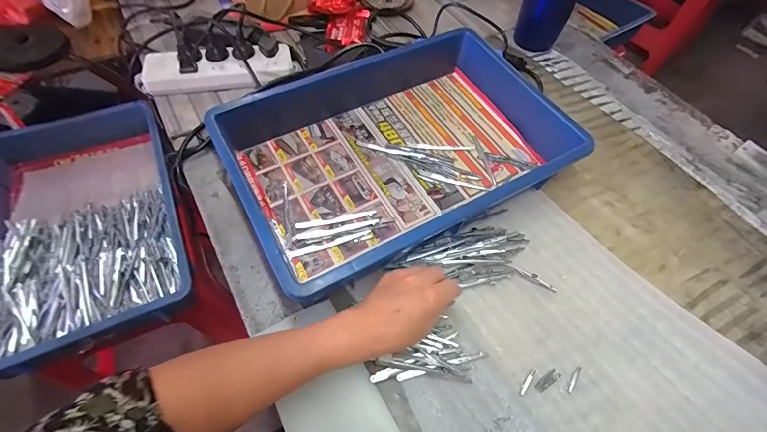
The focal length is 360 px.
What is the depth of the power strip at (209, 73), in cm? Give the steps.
Opposite edges: (140, 76), (295, 62)
Actual size ≈ 25.9 cm
Size in the image = sqrt((295 - 140)^2 + (76 - 62)^2) = 156 px
Distance from the camera = focal length * actual size / size in the image = 360 * 25.9 / 156 = 59.8 cm
